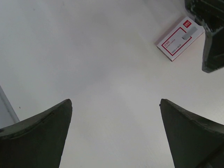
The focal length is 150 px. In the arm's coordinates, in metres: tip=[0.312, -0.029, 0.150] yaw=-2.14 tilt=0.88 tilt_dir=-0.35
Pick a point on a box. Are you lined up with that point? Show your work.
Box: at (179, 38)
Going straight down, the gripper lands at: (135, 91)
Offset right in the picture ≈ 0.077 m
Offset up in the picture ≈ 0.092 m
Picture right, in the arm's axes = (cos(yaw), sin(yaw)) = (cos(-2.14), sin(-2.14)) = (-0.539, -0.842)
Picture up, in the arm's axes = (-sin(yaw), cos(yaw)) = (0.842, -0.539)
Move = offset right · picture right + offset up · picture up = 0.077 · (-0.539, -0.842) + 0.092 · (0.842, -0.539) = (0.036, -0.114) m
Target = tip + move = (0.312, -0.029) + (0.036, -0.114) = (0.348, -0.143) m
Length of the move = √(0.036² + (-0.114)²) = 0.120 m
Lined up (within 0.02 m)? 0.120 ≥ 0.02, so no
